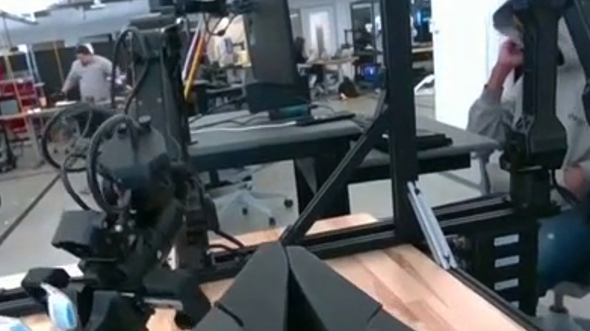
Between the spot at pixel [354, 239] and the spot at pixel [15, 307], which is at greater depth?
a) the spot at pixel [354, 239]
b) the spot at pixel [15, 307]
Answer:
a) the spot at pixel [354, 239]
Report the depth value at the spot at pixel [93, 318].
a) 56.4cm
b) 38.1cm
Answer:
b) 38.1cm
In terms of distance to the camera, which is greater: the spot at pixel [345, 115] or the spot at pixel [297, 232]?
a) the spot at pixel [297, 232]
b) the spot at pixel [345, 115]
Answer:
b) the spot at pixel [345, 115]
